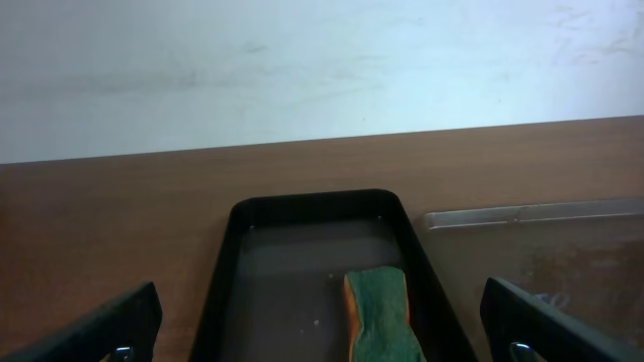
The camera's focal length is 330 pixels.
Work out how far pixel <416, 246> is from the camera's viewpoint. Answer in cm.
30.8 cm
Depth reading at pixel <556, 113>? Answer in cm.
65.4 cm
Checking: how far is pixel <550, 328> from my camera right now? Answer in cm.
6.8 cm
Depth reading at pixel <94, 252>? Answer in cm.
37.3 cm
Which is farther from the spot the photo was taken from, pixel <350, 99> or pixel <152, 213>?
pixel <350, 99>
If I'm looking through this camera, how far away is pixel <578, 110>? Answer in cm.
65.4 cm
